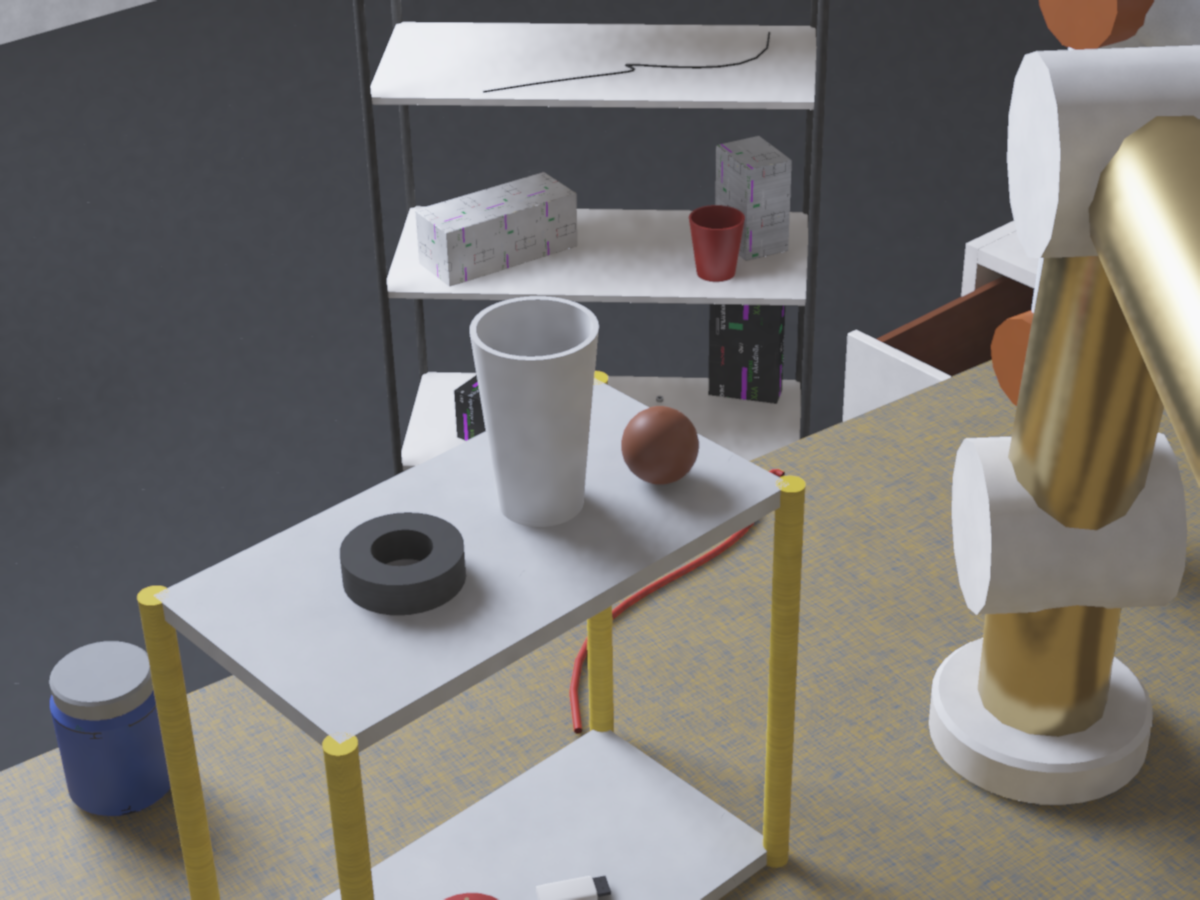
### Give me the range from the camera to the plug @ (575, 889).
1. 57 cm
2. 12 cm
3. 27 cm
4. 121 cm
4

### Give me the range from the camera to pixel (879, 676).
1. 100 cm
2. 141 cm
2

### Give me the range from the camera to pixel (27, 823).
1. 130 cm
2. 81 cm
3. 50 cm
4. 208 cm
1

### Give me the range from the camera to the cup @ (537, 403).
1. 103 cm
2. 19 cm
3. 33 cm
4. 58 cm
1

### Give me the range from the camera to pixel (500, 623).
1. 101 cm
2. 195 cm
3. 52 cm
1

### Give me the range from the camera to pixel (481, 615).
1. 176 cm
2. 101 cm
2

